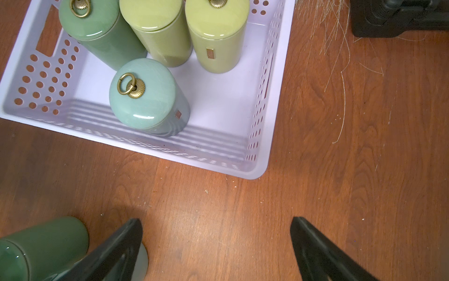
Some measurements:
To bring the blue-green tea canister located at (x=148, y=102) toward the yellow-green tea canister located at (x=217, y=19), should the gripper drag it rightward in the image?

yes

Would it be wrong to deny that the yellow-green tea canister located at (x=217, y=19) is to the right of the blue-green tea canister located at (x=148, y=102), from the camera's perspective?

yes

